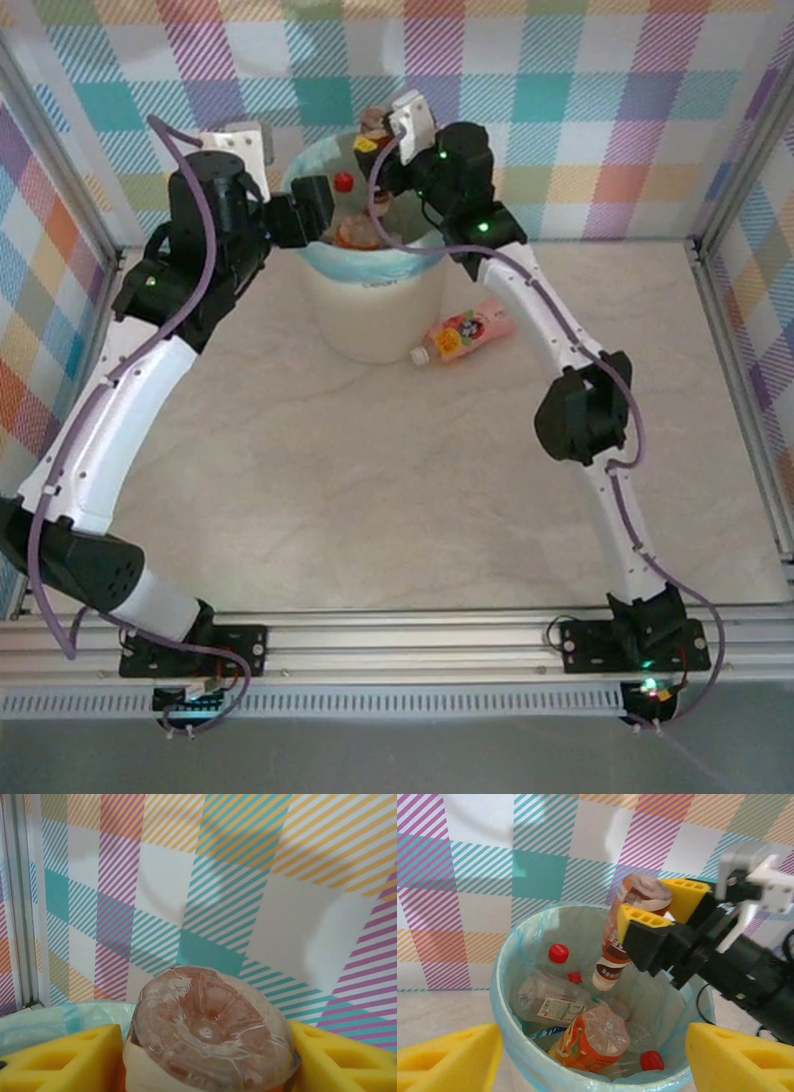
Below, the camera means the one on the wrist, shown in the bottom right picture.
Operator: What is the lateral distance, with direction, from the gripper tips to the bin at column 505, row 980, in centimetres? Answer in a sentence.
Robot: The lateral move that lines the hand up with the bin at column 505, row 980 is 9 centimetres to the left.
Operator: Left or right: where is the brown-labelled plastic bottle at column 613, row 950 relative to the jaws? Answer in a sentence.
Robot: To grasp the brown-labelled plastic bottle at column 613, row 950, the jaws have to slide right.
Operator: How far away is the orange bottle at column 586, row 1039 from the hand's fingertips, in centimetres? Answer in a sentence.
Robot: From the end effector fingertips to the orange bottle at column 586, row 1039 it is 16 centimetres.
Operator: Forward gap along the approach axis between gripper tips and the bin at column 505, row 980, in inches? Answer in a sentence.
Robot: The fingertips would come level with the bin at column 505, row 980 after a forward move of 6 inches.
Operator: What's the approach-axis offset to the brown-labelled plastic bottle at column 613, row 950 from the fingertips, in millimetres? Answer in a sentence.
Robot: The remaining forward travel before the fingers are even with the brown-labelled plastic bottle at column 613, row 950 is 190 millimetres.
